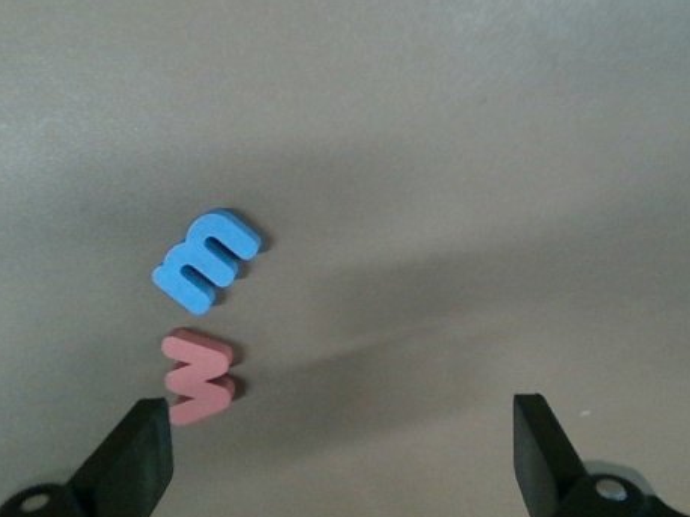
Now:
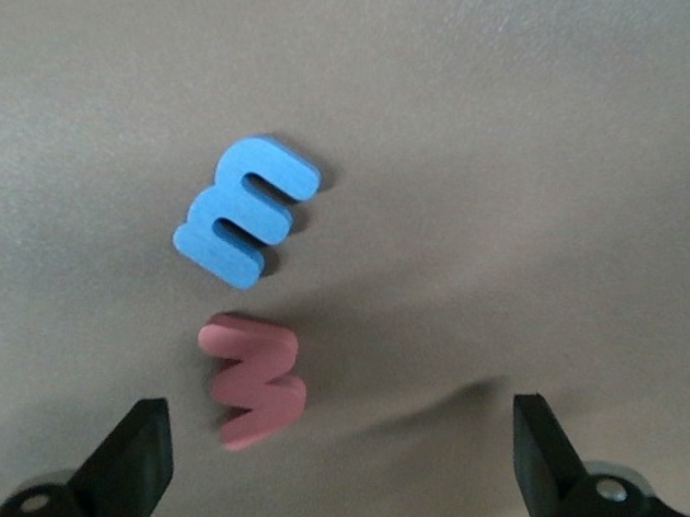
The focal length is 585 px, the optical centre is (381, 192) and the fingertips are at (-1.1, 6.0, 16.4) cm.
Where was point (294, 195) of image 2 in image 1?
[240, 255]
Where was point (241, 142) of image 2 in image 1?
[207, 215]
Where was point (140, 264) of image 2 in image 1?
[124, 286]
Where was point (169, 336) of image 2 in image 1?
[140, 339]
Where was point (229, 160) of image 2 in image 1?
[197, 226]
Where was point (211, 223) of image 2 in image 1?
[180, 267]
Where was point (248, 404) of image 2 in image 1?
[191, 394]
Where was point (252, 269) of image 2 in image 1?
[205, 301]
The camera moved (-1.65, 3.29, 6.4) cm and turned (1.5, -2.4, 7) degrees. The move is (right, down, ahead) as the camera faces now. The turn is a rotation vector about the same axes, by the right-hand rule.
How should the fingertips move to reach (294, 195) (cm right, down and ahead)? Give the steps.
In image 1: (240, 255)
Lens distortion: small
Corrected for the turn = (240, 255) rotated by (-1.5, 2.4, -7) degrees = (275, 285)
Disparity in y = 285 − 195 = 90 px
Pixels from centre = 285 − 192 = 93 px
Depth = (focal length × move down − pixels from centre × move ahead) / disparity = (585 × 3.29 − 93 × 6.4) / 90 = (1924.65 − 595.2) / 90 = 1329.45 / 90 = 14.8 cm
Right of the camera = (x − centre x) × depth / focal length = (294 − 381) × 14.8 / 585 = -2.2 cm
Down from the camera = (y − centre y) × depth / focal length = (195 − 192) × 14.8 / 585 = 0.1 cm
From the fingertips = (right, down, depth) − fingertips = (-2.2, 0.1, 14.8) − (-1.1, 6.0, 16.4) = (-1.1, -5.9, -1.6) cm
Between the fingers? no
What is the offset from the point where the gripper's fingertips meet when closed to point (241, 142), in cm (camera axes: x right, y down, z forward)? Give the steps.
In image 1: (207, 215)
Lens distortion: small
Corrected for the turn = (207, 215) rotated by (-1.5, 2.4, -7) degrees = (238, 249)
Disparity in y = 249 − 142 = 107 px
Pixels from centre = 249 − 192 = 57 px
Depth = (focal length × move down − pixels from centre × move ahead) / disparity = (585 × 3.29 − 57 × 6.4) / 107 = (1924.65 − 364.8) / 107 = 1559.85 / 107 = 14.6 cm
Right of the camera = (x − centre x) × depth / focal length = (241 − 381) × 14.6 / 585 = -3.5 cm
Down from the camera = (y − centre y) × depth / focal length = (142 − 192) × 14.6 / 585 = -1.2 cm
From the fingertips = (right, down, depth) − fingertips = (-3.5, -1.2, 14.6) − (-1.1, 6.0, 16.4) = (-2.4, -7.2, -1.8) cm
Between the fingers? no
